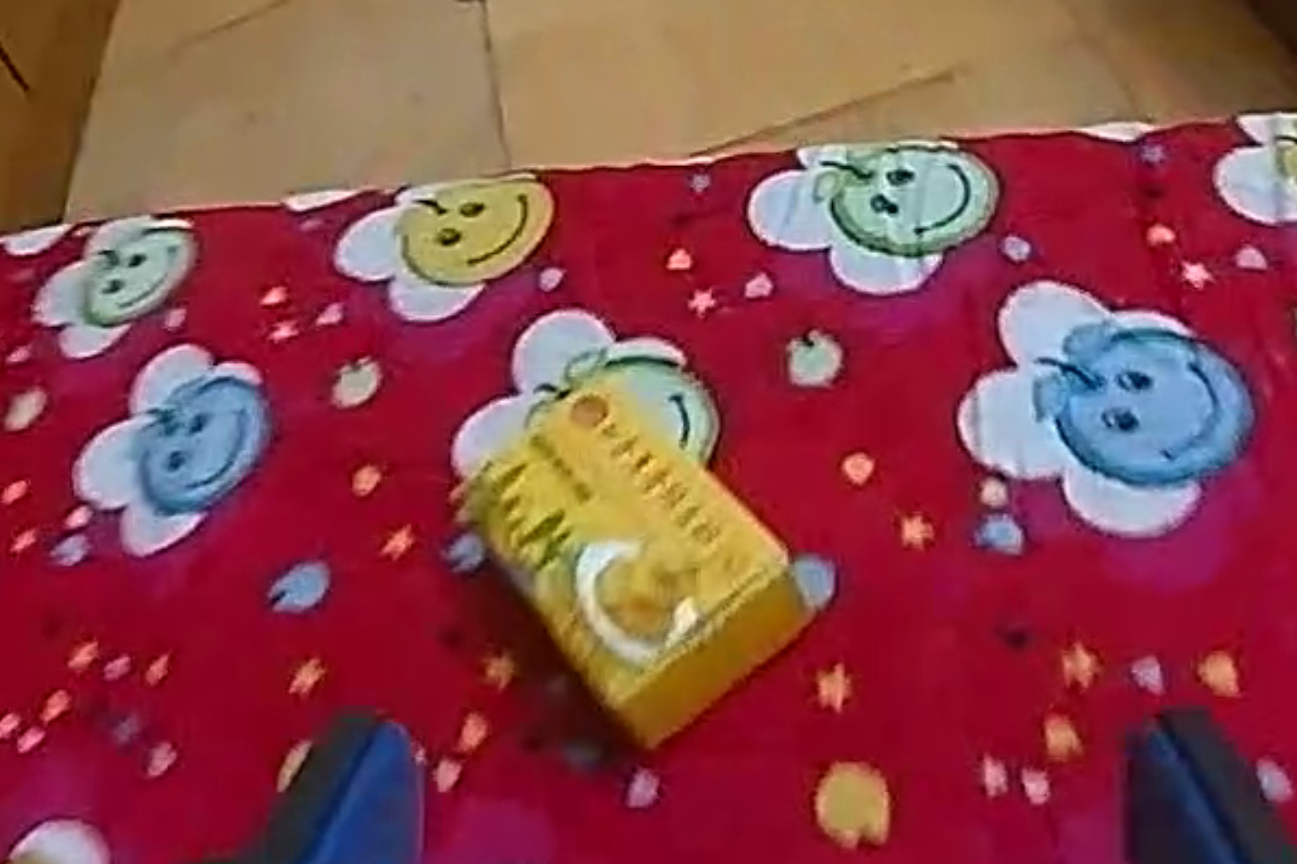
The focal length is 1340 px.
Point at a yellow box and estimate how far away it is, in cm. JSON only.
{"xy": [640, 588], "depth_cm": 15.4}
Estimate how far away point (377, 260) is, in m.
0.22
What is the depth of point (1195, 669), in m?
0.15
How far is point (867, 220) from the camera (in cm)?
20.4
